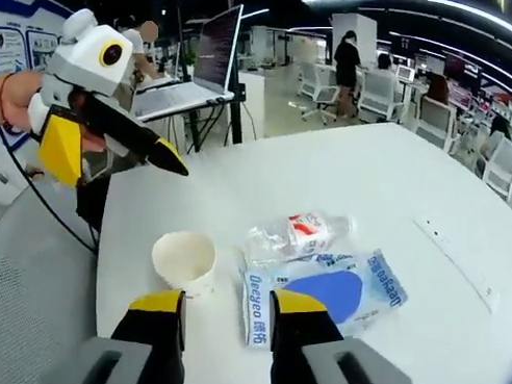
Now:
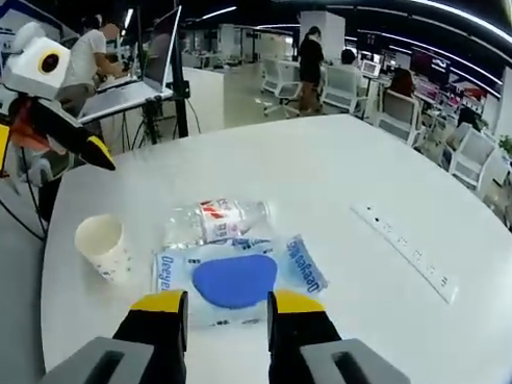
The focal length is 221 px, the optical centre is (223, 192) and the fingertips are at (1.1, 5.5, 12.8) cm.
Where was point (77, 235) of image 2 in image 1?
[155, 253]
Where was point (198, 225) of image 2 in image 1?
[286, 241]
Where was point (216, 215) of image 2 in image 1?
[307, 232]
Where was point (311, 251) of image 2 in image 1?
[391, 266]
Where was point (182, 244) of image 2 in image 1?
[269, 261]
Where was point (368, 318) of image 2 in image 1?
[433, 328]
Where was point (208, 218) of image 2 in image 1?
[299, 234]
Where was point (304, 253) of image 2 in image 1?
[385, 268]
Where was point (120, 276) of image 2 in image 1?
[204, 299]
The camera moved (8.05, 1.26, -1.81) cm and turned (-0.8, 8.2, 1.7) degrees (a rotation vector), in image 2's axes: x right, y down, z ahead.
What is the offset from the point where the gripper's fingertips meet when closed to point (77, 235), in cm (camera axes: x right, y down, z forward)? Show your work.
In image 1: (155, 253)
Lens distortion: too large to triangulate
Depth by eye ~ 22.9 cm
Right of the camera ~ -18.4 cm
Down from the camera ~ 5.5 cm
From the fingertips = (right, down, depth) - fingertips = (-18.4, 5.5, 22.9) - (1.1, 5.5, 12.8) = (-19.5, 0.0, 10.1) cm
Would the fingertips close on that exact spot? no
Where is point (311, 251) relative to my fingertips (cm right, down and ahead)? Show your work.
In image 1: (391, 266)
Lens distortion: too large to triangulate
Depth by eye ~ 30.7 cm
Right of the camera ~ 13.4 cm
Down from the camera ~ 9.0 cm
From the fingertips = (right, down, depth) - fingertips = (13.4, 9.0, 30.7) - (1.1, 5.5, 12.8) = (12.3, 3.5, 17.9) cm
Would the fingertips close on that exact spot? no
